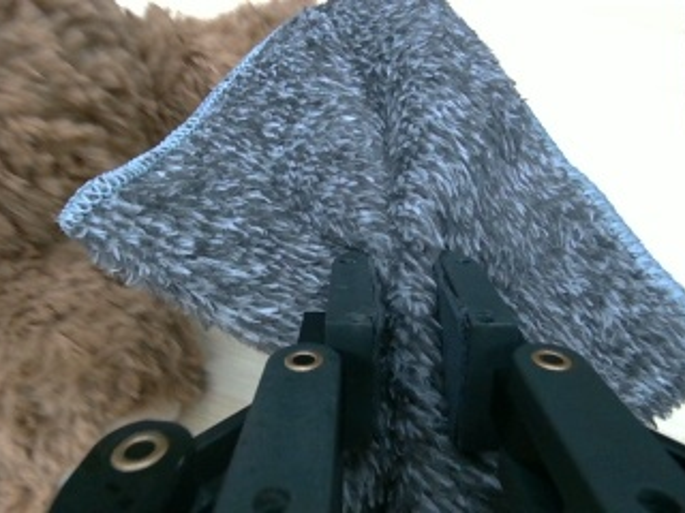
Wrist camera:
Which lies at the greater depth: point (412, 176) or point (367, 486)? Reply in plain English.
Out of point (412, 176) and point (367, 486), the one further from the camera is point (412, 176).

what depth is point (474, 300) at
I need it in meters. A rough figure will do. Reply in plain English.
Relative to the camera, point (474, 300) sits at a depth of 0.08 m.

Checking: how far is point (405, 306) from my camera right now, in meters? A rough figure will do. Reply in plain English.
The depth of point (405, 306) is 0.09 m.

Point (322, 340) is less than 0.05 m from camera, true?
No

